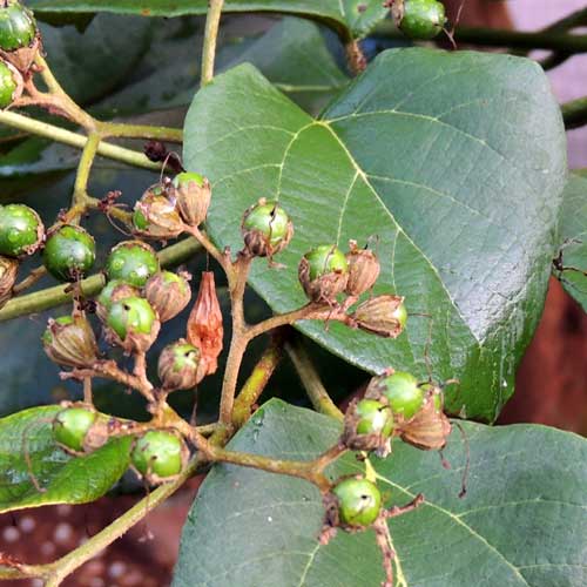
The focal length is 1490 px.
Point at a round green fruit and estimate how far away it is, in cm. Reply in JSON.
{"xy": [68, 252], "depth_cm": 30.9}
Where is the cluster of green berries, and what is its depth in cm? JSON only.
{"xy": [377, 434], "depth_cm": 26.5}
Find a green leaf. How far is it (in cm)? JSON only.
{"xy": [406, 194], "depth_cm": 33.7}
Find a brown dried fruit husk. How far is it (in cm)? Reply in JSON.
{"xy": [207, 325], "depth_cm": 29.4}
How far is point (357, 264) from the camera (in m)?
0.290
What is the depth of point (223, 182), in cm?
32.8
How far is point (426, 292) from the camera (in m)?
0.321
